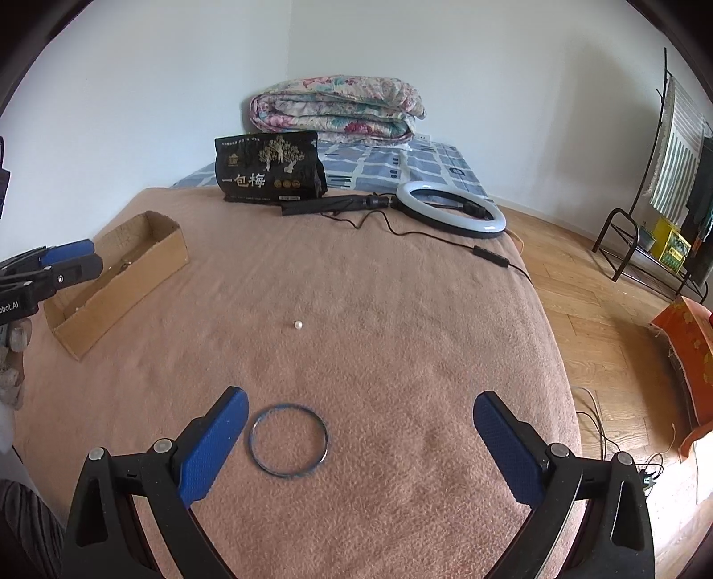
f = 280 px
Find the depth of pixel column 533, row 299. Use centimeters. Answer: 37.7 centimeters
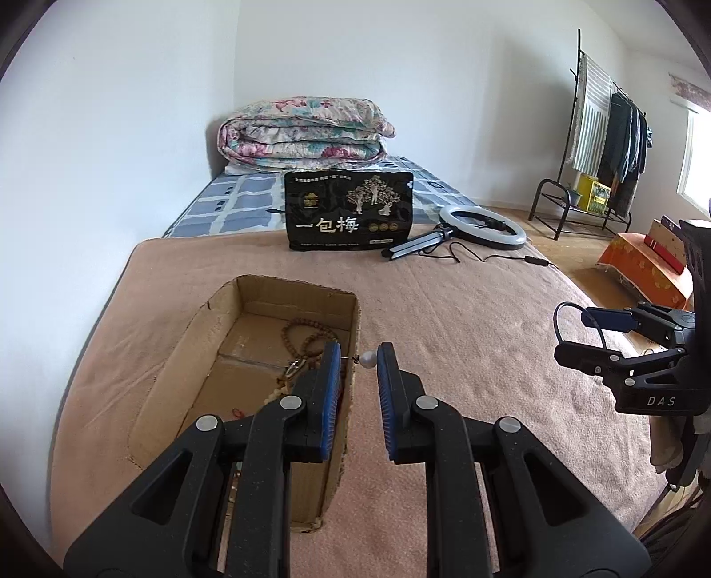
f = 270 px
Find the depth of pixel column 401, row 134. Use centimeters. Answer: 152.8 centimeters
